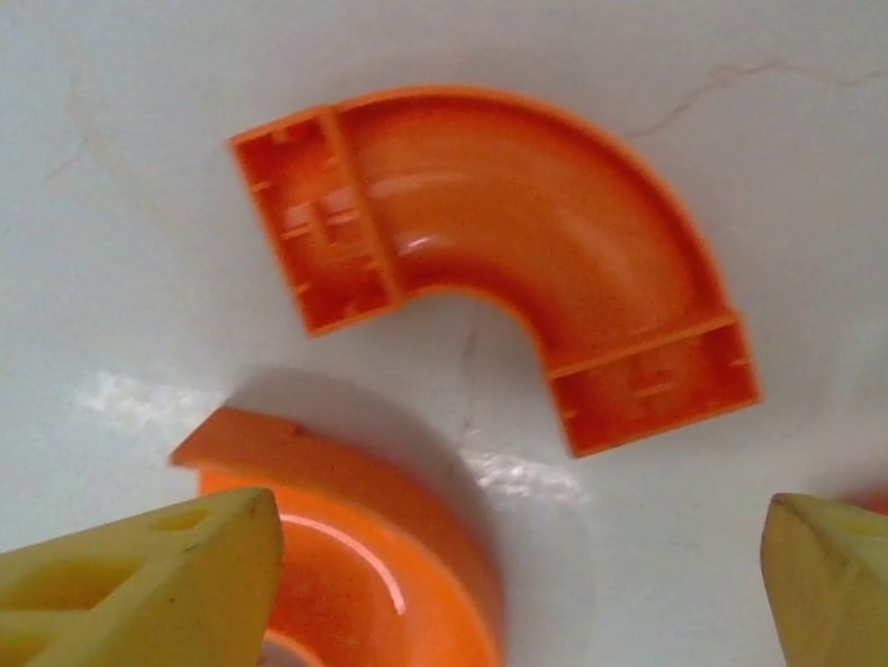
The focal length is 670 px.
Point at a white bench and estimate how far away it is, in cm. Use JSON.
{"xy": [856, 85], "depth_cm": 10.9}
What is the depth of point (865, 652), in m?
0.069
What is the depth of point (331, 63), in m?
0.108
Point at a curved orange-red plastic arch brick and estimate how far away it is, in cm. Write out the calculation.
Pixel: (487, 245)
Edge pixels: (304, 328), (681, 210)
Apparent size = √((681 − 304)² + (328 − 210)²) = 395 px
True size ≈ 5.9 cm
Distance = focal length × true size ÷ apparent size = 670 × 5.9 ÷ 395 = 10.0 cm
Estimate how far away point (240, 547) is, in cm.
8.2
